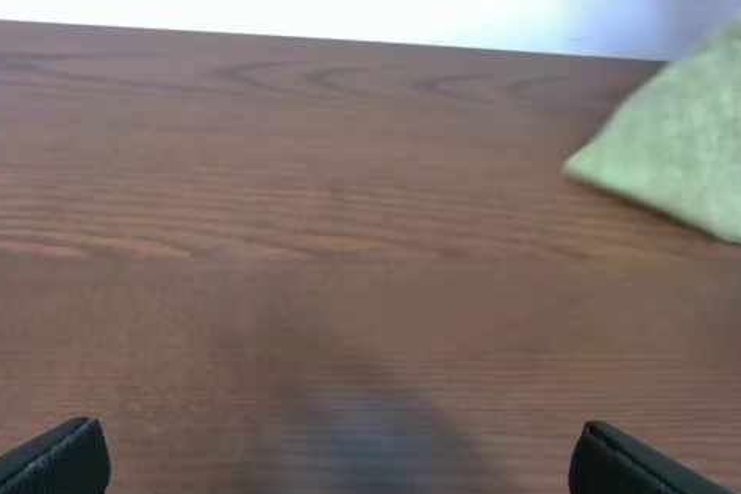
<question>is the cloth at (712, 149) on the gripper's right side
(yes/no)</question>
<answer>yes</answer>
<question>Is the cloth at (712, 149) still farther away than 8 inches along the line the tool tip is pointing? (yes/no)</question>
<answer>yes</answer>
